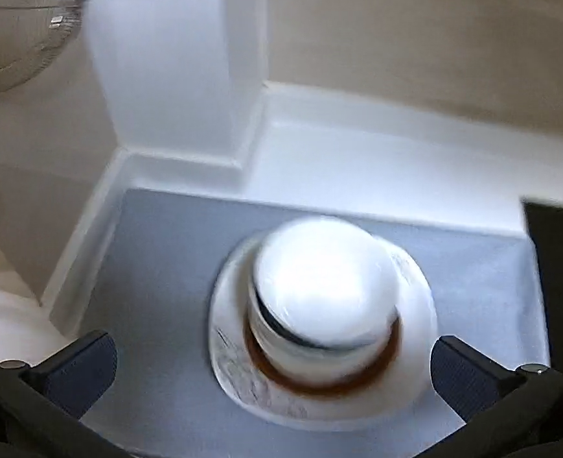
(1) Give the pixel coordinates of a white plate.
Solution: (x=416, y=327)
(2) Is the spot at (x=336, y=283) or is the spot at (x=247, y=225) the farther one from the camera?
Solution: the spot at (x=247, y=225)
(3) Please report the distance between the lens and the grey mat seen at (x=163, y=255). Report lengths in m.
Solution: 0.518 m
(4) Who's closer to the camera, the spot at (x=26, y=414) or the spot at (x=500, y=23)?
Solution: the spot at (x=26, y=414)
